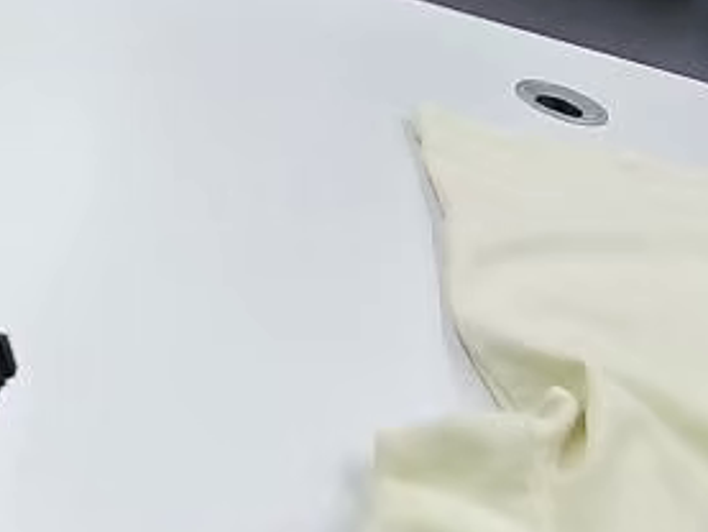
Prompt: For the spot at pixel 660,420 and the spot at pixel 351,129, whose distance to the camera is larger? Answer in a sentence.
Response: The spot at pixel 351,129 is further.

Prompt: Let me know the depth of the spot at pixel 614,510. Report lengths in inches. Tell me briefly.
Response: Estimated at 8.6 in.

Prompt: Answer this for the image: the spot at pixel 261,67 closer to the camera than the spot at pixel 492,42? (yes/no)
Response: Yes.

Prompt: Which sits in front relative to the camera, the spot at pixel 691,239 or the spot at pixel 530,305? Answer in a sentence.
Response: The spot at pixel 530,305 is closest.

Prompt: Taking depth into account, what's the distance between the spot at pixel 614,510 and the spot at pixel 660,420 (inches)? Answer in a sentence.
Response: They're about 2.0 in apart.

